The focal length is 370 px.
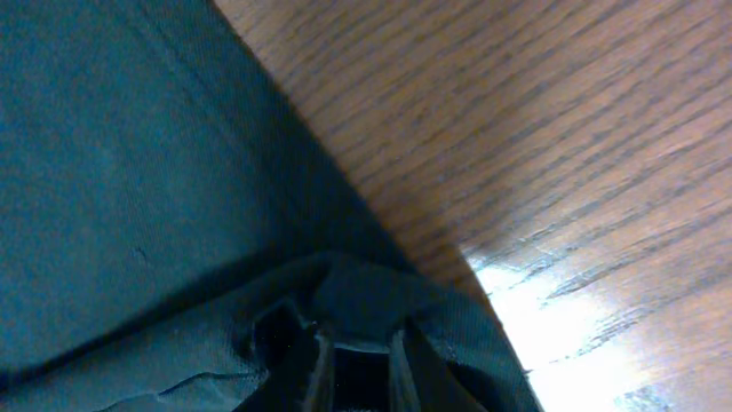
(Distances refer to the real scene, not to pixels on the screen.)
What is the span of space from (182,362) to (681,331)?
143 mm

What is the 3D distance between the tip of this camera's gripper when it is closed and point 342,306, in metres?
0.012

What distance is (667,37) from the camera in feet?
0.264

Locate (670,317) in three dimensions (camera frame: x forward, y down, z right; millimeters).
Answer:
(95, 29, 80)

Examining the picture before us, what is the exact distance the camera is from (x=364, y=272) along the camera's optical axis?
102mm

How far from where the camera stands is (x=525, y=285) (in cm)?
9.9

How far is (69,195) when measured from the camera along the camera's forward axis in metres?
0.114

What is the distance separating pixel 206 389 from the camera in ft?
0.391

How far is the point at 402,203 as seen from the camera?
0.099 metres

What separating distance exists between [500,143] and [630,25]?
37 millimetres

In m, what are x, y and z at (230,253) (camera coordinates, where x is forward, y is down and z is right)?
(0.109, 0.014, -0.039)

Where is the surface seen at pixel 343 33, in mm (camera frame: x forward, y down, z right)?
(91, -42, -5)

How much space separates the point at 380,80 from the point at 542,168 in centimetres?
4.6

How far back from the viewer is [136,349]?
12.2 cm

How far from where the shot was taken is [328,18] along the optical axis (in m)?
0.090

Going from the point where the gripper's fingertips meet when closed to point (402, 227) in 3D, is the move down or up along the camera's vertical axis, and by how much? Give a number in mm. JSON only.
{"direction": "up", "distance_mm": 29}

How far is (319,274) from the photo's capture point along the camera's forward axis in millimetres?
104

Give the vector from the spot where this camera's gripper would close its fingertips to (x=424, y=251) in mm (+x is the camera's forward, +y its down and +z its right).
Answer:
(7, -22, 17)

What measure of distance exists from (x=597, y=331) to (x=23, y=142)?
17.4 centimetres

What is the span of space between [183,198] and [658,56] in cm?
12.4

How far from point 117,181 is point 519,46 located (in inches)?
4.56

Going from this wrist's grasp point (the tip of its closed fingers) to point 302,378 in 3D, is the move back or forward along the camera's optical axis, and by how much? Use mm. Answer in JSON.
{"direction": "back", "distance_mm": 33}
